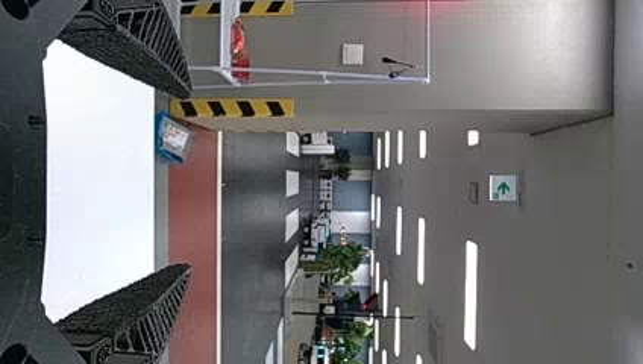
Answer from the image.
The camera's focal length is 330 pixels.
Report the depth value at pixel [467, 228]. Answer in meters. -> 4.113 m
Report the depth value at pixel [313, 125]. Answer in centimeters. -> 249.3 cm
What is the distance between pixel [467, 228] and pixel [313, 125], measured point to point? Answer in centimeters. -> 269.7 cm
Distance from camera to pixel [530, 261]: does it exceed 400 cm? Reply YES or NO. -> NO
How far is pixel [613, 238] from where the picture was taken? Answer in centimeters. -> 190.7 cm
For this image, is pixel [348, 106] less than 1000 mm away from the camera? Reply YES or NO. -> NO
